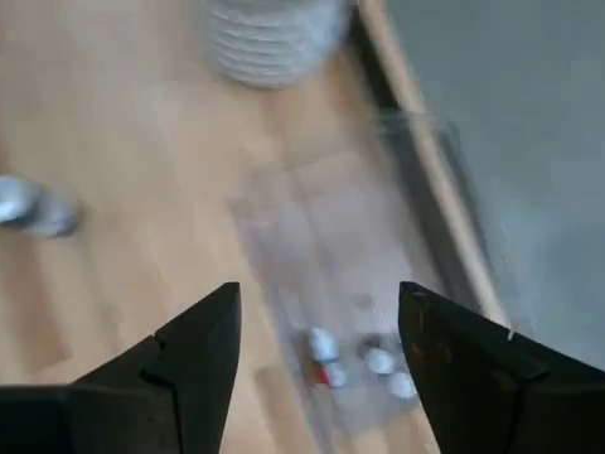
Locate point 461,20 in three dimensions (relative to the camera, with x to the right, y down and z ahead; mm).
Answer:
(510, -662, 1335)

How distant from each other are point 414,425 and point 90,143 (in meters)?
0.373

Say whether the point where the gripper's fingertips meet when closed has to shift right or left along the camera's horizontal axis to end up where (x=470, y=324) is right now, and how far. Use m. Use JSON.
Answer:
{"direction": "right", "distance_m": 0.027}

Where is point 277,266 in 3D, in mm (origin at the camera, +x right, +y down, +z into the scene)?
(-22, 35, 356)

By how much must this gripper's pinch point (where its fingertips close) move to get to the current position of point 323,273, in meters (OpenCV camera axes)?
(0.013, 0.021, 0.250)

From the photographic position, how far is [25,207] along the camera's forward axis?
26.5 cm

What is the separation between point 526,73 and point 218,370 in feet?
5.051

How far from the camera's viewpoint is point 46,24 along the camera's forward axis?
357mm

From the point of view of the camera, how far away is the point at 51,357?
327mm

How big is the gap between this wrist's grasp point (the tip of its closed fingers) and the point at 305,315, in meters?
0.251

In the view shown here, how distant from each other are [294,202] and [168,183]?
11.2 cm

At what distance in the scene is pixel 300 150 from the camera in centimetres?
36.9

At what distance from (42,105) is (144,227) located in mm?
144

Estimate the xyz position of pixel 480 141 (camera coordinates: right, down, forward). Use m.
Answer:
(0.547, -0.261, 1.285)

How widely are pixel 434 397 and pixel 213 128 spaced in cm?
32.2

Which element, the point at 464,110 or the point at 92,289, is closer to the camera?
the point at 92,289

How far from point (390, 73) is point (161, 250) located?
0.258 meters

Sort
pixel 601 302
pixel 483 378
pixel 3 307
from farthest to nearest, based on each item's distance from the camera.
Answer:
1. pixel 601 302
2. pixel 3 307
3. pixel 483 378

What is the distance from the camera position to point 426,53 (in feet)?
4.272

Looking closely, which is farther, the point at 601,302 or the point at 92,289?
the point at 601,302

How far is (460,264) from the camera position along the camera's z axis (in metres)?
0.359

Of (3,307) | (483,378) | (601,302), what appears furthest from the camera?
(601,302)

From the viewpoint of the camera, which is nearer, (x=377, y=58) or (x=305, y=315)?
(x=305, y=315)

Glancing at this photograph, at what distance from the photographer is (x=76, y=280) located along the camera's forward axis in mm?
336

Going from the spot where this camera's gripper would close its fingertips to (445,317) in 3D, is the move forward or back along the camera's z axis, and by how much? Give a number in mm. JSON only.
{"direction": "back", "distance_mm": 26}

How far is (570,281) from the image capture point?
1.262 m

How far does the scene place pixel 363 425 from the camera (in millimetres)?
347
